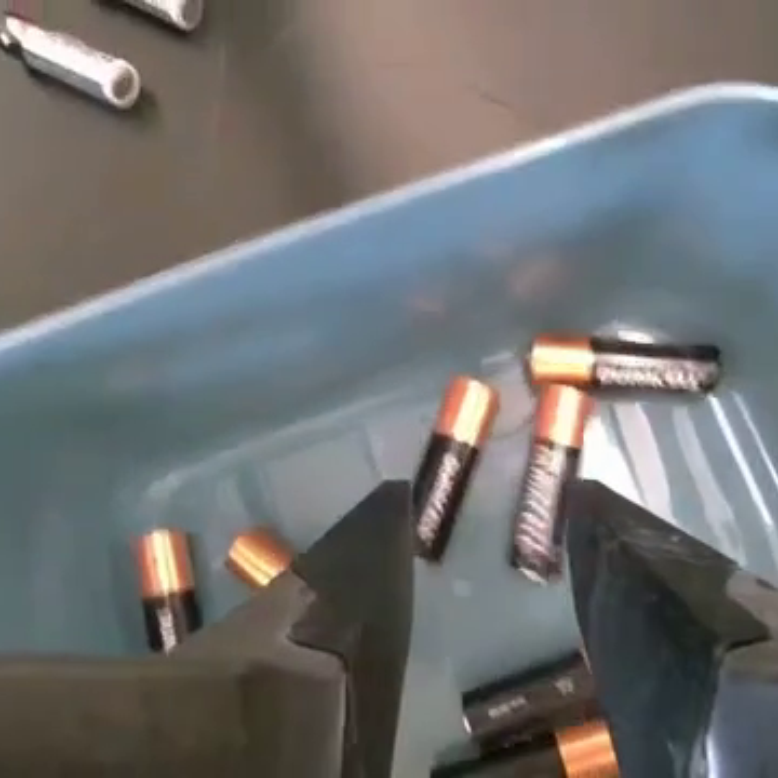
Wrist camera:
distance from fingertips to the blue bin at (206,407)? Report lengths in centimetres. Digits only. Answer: 10.4
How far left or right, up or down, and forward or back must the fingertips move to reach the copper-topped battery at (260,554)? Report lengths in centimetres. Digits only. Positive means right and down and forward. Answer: -5.2, 4.8, 6.2
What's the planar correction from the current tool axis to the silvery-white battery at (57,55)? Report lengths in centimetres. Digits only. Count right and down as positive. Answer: -13.4, -8.1
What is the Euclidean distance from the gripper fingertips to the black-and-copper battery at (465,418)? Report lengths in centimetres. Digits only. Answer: 7.7
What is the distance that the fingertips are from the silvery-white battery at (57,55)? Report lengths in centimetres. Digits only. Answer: 22.9
